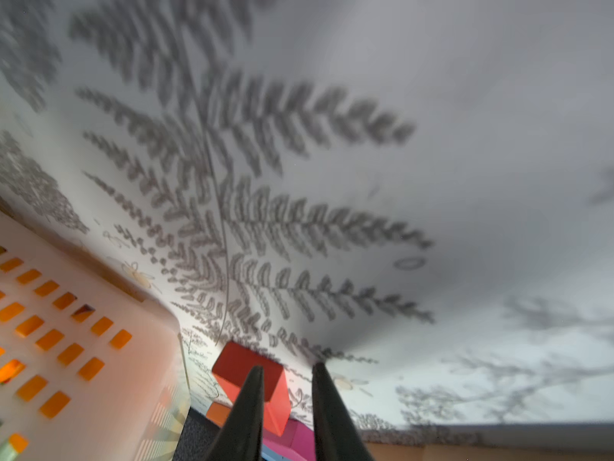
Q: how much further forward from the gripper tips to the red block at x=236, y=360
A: 0.7 in.
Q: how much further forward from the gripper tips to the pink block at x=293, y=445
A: 1.1 in.
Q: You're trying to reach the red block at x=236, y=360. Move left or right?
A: Left.
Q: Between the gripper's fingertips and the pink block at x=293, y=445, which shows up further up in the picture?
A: The gripper's fingertips.
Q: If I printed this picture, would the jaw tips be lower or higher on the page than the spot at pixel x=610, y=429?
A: Higher.
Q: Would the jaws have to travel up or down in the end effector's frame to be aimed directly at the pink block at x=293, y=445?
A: Down.
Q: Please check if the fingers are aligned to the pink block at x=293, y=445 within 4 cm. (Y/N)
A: N.
